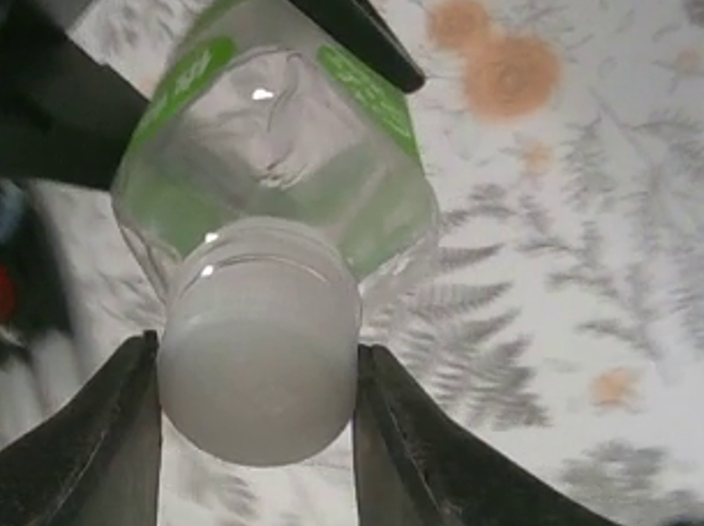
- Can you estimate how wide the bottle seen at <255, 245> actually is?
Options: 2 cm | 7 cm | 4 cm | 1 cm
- 7 cm
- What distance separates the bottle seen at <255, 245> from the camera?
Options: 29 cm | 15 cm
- 15 cm
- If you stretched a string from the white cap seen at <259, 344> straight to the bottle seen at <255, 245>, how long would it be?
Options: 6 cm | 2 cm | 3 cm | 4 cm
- 2 cm
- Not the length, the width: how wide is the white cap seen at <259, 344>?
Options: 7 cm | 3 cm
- 3 cm
